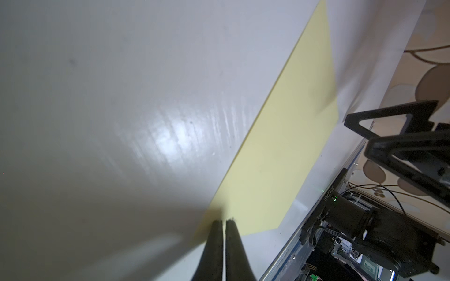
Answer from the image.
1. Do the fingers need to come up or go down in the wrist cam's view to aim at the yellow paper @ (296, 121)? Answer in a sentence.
The answer is up.
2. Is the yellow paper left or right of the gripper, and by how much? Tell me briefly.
Just about 5.0 cm to the right.
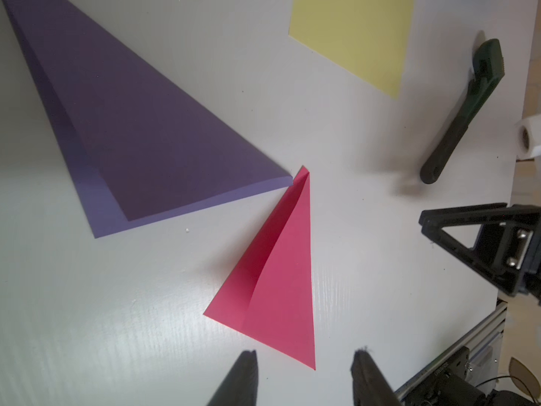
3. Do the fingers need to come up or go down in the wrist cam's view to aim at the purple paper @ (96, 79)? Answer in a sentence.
The answer is up.
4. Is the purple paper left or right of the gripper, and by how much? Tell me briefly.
Just about 11.7 cm to the left.
